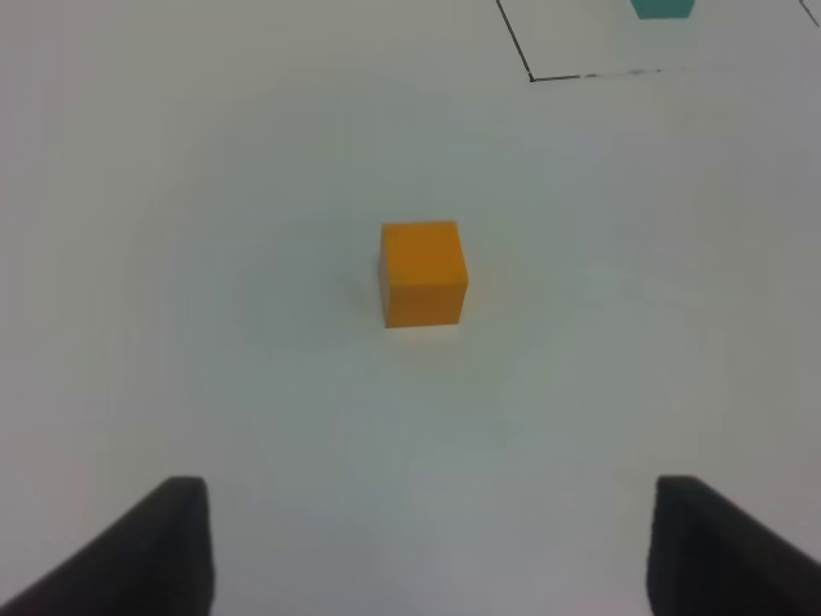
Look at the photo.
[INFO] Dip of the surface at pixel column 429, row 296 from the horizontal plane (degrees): 88
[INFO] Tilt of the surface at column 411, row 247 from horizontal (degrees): 2
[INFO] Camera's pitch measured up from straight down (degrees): 35
